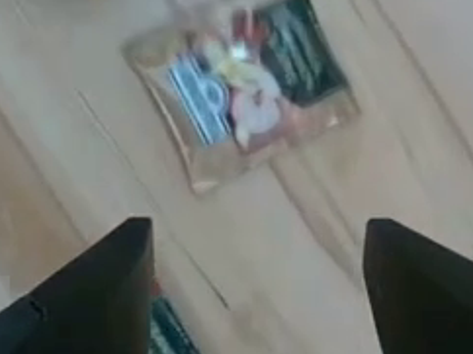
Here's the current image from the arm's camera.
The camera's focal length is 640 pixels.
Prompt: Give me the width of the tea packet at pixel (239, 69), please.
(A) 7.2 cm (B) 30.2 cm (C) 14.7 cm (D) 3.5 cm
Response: A

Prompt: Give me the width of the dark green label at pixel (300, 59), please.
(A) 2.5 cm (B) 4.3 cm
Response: A

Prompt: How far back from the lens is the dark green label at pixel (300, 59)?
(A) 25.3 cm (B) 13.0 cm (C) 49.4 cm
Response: A

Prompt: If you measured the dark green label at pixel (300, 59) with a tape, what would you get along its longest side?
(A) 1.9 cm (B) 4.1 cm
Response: B

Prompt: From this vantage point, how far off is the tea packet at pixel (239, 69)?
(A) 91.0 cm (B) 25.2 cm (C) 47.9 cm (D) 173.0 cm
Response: B

